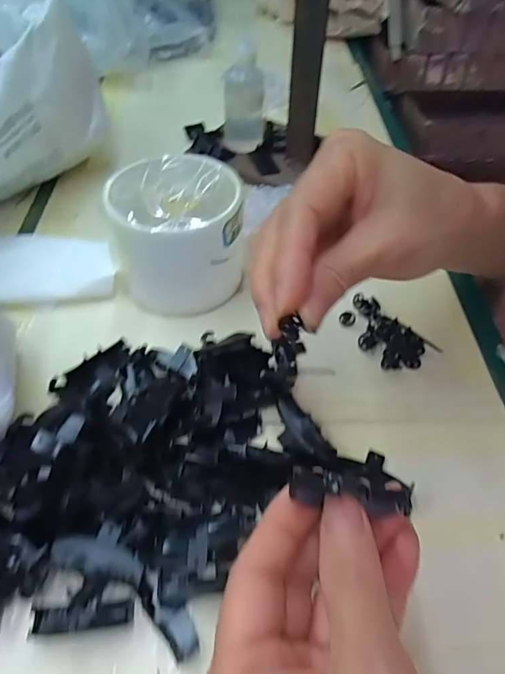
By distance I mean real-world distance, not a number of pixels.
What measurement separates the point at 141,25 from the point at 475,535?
2.104ft

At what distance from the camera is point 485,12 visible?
54.9 centimetres

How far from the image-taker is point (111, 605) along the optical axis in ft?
0.648

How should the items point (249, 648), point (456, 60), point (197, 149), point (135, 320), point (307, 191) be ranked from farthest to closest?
point (456, 60)
point (197, 149)
point (135, 320)
point (307, 191)
point (249, 648)

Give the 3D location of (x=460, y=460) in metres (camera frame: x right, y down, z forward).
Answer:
(0.111, 0.066, 0.246)

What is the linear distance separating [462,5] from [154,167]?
47.5cm

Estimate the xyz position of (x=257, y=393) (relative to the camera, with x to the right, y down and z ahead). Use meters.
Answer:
(0.003, 0.032, 0.259)

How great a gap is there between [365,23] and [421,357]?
567 millimetres

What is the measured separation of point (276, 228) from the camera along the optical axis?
18.6 cm

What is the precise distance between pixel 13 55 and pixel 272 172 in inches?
8.36

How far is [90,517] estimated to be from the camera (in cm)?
20.6

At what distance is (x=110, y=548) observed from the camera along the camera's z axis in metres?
0.194

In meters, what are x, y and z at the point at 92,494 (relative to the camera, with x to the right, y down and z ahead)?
(-0.074, 0.073, 0.210)

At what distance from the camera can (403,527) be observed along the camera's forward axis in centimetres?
16.6

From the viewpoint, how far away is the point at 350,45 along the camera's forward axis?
64.3cm

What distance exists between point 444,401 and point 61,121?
34.3 cm

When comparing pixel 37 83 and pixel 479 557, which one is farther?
pixel 37 83

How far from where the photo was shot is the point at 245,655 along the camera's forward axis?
13.6cm

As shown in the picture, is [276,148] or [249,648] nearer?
[249,648]

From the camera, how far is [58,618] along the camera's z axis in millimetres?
193

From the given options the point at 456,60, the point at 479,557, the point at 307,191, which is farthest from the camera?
the point at 456,60

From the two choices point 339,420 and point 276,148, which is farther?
point 276,148

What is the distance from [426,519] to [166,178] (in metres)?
0.246
